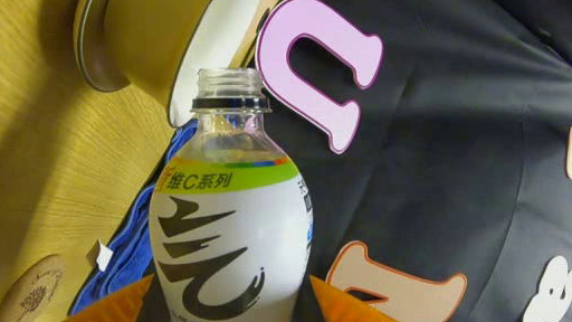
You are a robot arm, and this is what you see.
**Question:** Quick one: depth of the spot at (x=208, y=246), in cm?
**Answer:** Roughly 10.4 centimeters.

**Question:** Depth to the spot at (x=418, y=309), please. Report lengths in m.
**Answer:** It's about 0.661 meters away.

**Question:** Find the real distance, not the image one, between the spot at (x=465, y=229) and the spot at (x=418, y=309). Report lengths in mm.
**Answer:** They're about 220 millimeters apart.

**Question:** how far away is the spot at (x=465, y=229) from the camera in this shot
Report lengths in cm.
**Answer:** I'd say 72.3 centimeters.

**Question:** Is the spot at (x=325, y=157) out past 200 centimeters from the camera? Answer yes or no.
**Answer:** no

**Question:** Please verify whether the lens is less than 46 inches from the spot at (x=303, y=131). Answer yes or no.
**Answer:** yes

